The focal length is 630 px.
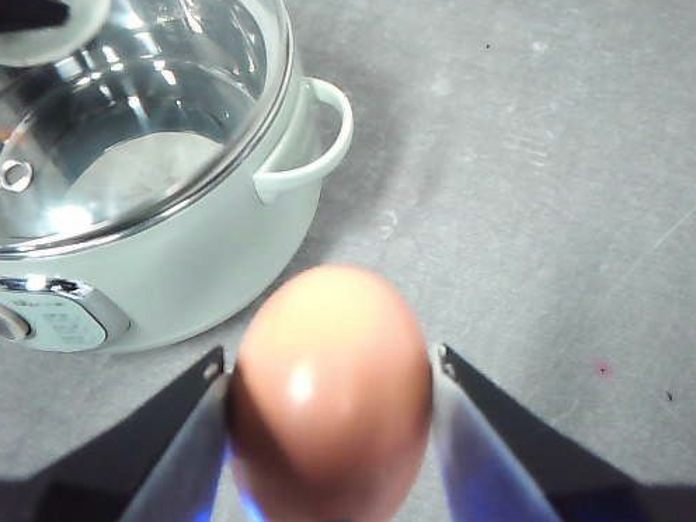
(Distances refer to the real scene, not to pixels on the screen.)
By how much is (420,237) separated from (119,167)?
0.214 metres

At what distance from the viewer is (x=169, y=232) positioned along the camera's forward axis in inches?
11.62

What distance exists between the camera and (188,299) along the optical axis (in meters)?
0.341

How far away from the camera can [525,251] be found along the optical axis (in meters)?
0.416

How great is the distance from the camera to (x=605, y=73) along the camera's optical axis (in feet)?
1.589

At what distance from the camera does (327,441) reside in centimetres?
10.6

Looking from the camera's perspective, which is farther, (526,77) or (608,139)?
(526,77)

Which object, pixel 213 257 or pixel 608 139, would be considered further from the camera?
pixel 608 139

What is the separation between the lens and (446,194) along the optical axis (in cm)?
44.3

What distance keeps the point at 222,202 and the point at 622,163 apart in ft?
0.947

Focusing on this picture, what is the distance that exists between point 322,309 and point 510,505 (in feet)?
0.151

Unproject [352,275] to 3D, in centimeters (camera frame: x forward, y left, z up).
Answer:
(12.6, -0.1, -0.3)

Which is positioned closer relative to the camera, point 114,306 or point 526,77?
point 114,306

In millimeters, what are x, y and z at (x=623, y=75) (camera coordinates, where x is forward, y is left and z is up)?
(482, -208, 141)

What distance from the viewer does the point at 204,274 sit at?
0.333 metres

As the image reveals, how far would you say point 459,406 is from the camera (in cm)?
10.6

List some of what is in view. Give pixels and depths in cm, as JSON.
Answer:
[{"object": "egg", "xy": [331, 397], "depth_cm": 10.8}]

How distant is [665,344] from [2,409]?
1.315 ft
